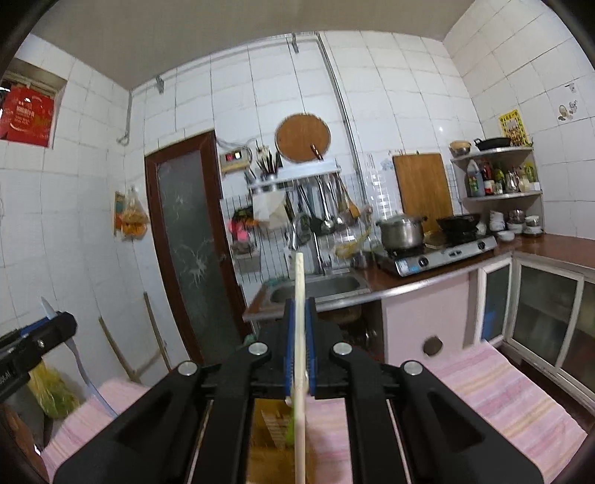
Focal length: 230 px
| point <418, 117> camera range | 1.39m. |
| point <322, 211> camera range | 1.39m. |
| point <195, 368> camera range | 0.06m. |
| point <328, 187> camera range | 1.40m. |
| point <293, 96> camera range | 1.40m. |
